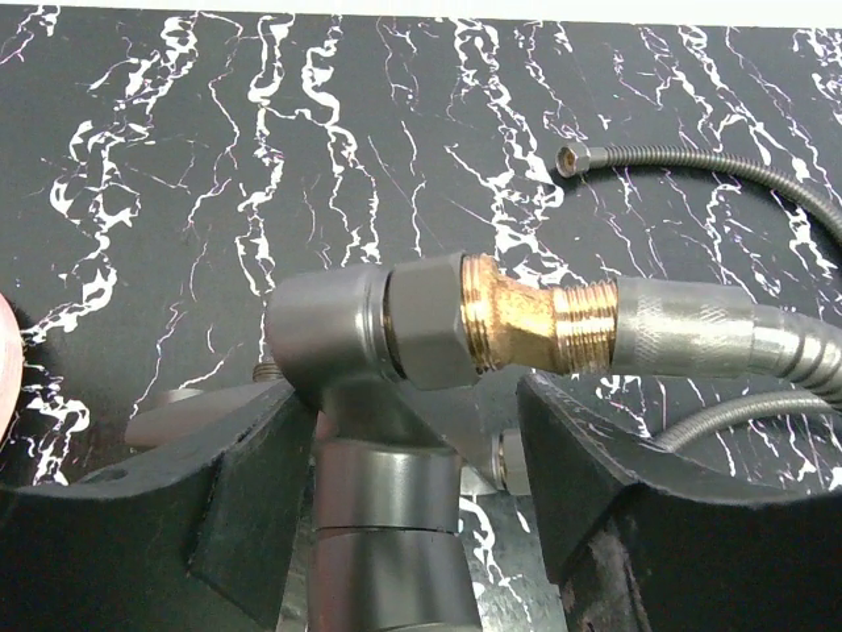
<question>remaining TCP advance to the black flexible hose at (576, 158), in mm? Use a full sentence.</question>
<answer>The approach depth from the fingertips to the black flexible hose at (576, 158) is about 228 millimeters.</answer>
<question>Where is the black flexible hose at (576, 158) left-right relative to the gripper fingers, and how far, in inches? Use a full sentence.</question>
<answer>To line the gripper up with the black flexible hose at (576, 158), it needs to move 4.1 inches right.</answer>
